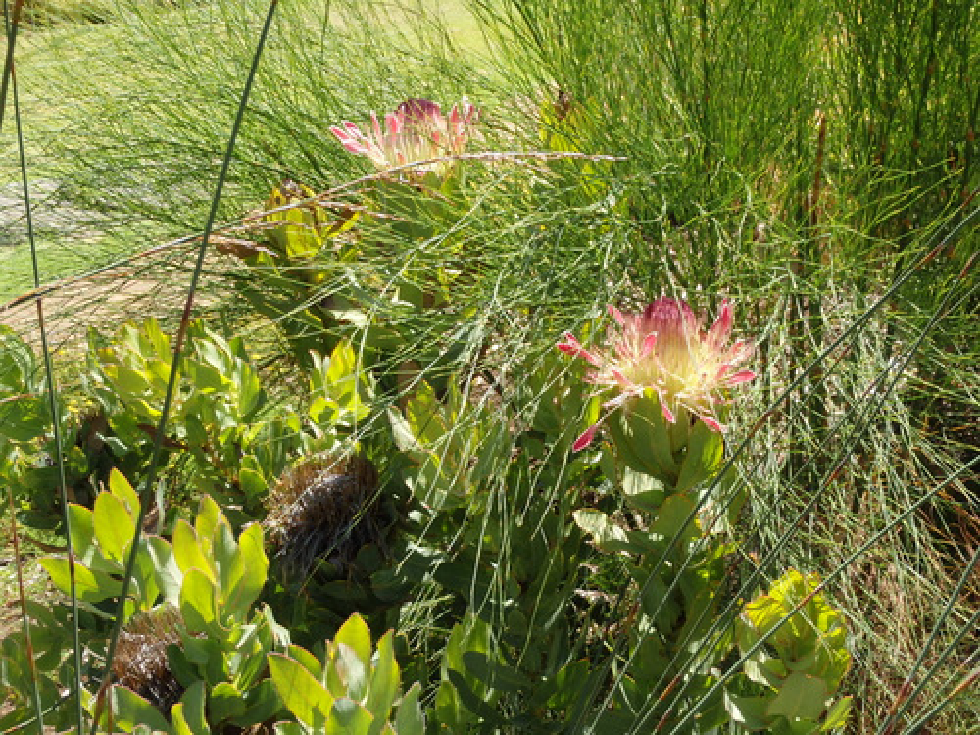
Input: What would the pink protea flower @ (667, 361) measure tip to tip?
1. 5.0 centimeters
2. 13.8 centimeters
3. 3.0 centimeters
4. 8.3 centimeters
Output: 2
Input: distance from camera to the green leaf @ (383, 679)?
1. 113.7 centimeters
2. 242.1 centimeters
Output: 1
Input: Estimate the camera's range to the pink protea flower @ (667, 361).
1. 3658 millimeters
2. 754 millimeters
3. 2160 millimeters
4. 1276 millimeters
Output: 4
